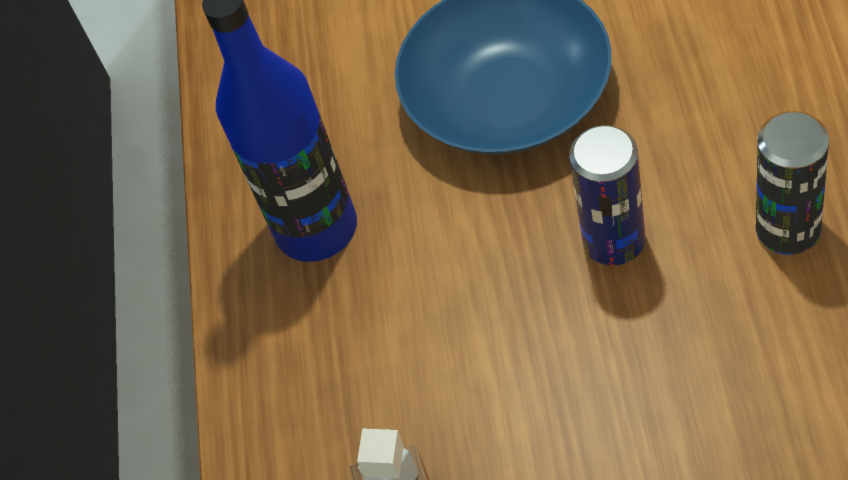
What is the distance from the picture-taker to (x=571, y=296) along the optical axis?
129.5cm

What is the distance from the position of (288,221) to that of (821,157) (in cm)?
43.6

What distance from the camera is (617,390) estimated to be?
4.075 feet

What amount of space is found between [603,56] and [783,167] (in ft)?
0.836

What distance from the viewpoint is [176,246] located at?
2.144 meters

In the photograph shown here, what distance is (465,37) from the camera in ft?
4.733

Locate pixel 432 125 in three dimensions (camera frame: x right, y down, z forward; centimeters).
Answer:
(0.8, -10.2, 138.3)

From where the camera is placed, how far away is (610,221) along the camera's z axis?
1.242 metres

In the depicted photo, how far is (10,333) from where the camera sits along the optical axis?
66.05 inches

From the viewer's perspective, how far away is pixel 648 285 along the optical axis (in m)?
1.288

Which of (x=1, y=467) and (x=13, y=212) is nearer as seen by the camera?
(x=1, y=467)

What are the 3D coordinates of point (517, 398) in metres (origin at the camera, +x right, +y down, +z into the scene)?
(0.075, 0.128, 1.253)

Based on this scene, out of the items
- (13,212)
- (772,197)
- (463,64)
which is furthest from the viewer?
(13,212)

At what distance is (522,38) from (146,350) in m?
0.841

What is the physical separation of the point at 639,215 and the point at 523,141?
0.159 metres

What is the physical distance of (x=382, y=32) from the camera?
4.868ft

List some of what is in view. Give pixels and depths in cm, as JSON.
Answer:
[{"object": "can", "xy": [791, 181], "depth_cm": 118.8}, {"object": "bottle", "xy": [279, 140], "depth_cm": 121.0}]

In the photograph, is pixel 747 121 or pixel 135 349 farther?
pixel 135 349
